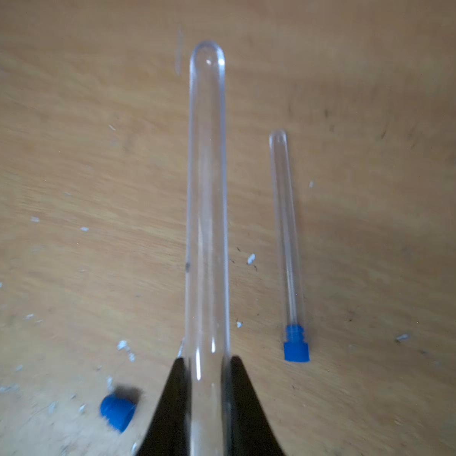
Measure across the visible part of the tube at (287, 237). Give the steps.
Real size ~ 16.1 cm
Opposite edges: (280, 130), (297, 361)
Size in the image = sqrt((297 - 280)**2 + (361 - 130)**2) = 232 px
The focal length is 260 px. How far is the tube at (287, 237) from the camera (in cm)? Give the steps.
Depth = focal length * real size / size in the image = 260 * 16.1 / 232 = 18.0 cm
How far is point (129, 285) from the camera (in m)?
0.194
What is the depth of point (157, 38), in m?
0.253
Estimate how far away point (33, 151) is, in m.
0.236
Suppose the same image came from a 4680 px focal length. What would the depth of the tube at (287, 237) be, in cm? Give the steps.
Depth = focal length * real size / size in the image = 4680 * 16.1 / 232 = 324.8 cm
